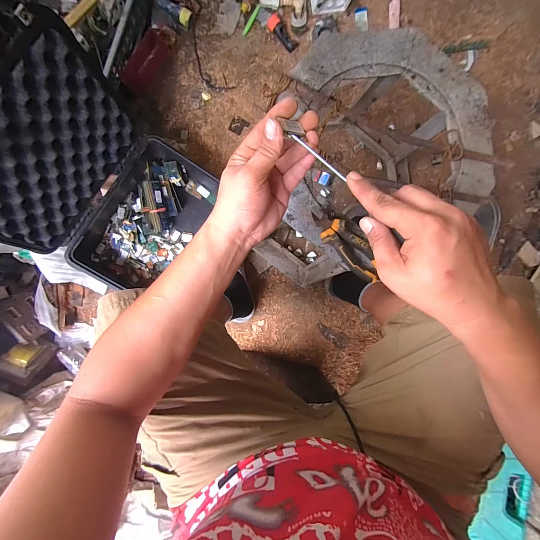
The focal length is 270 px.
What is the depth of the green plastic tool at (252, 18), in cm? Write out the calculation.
Edge pixels: (259, 6), (243, 35)
True size across the view ≈ 9.7 cm
Apparent size = √((259 − 243)² + (35 − 6)²) = 33 px
Depth = focal length × true size / apparent size = 270 × 9.7 / 33 = 79.4 cm
